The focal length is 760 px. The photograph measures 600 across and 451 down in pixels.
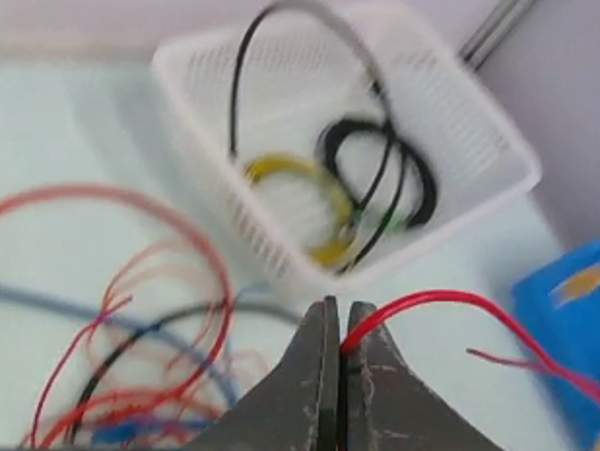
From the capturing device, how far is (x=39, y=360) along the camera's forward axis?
1.842ft

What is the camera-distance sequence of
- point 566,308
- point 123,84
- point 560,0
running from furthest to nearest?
point 560,0 → point 566,308 → point 123,84

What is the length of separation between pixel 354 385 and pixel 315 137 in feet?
2.361

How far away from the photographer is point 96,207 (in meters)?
0.653

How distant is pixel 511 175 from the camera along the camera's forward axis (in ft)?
2.593

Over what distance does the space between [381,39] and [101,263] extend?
0.410m

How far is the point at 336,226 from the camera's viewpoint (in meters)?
0.748

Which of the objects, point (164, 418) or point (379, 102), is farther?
point (379, 102)

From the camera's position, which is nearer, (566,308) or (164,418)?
(164,418)

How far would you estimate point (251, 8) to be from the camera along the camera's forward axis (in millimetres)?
813

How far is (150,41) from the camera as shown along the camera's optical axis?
796 millimetres

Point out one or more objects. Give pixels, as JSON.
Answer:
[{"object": "thin red wire", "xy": [455, 296]}]

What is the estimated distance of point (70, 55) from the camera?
74.3cm

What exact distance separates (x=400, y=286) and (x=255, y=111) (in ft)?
0.759

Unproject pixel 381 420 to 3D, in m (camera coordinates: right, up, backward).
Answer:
(0.009, -0.022, -0.087)

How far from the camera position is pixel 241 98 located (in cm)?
75.8

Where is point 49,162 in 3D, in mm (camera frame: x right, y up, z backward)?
(-212, 54, -660)
